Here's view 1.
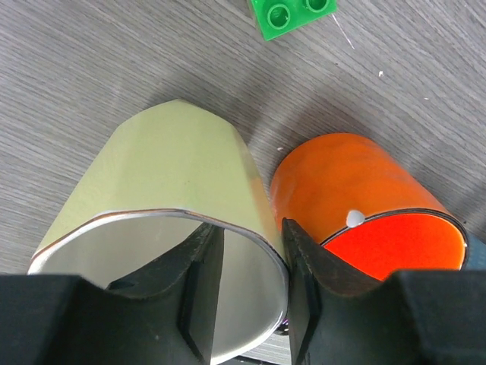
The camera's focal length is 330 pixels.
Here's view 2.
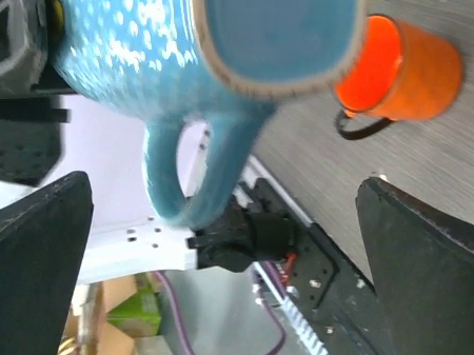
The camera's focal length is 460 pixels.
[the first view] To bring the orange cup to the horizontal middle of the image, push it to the left.
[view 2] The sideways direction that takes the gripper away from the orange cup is left.
